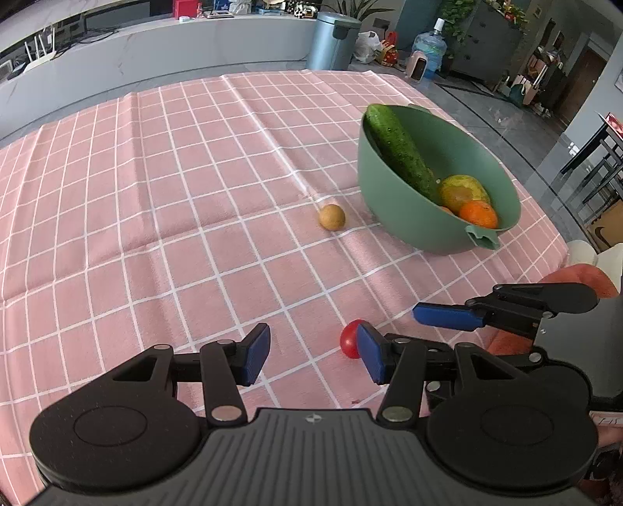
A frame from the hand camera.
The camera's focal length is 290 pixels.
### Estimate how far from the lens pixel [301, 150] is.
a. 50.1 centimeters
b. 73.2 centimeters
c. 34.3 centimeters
c

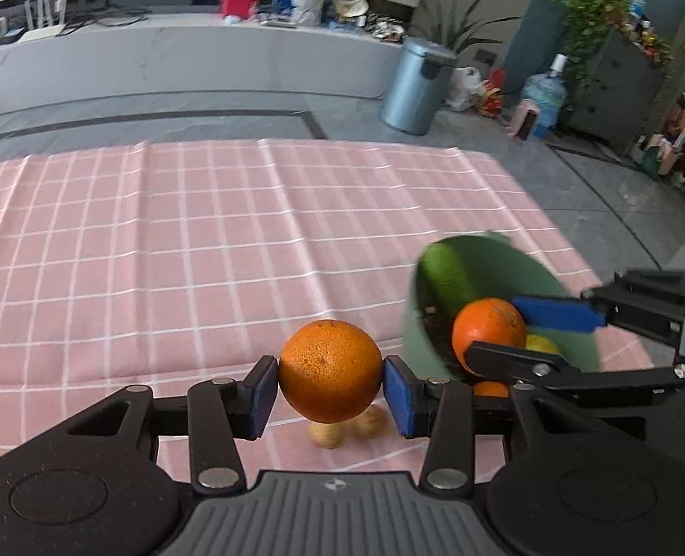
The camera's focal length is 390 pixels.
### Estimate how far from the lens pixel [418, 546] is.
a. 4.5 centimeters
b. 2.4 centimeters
a

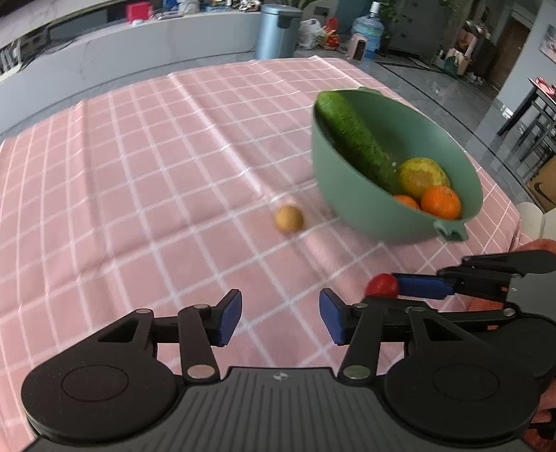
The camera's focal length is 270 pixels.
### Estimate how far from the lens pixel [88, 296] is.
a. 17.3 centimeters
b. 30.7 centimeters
a

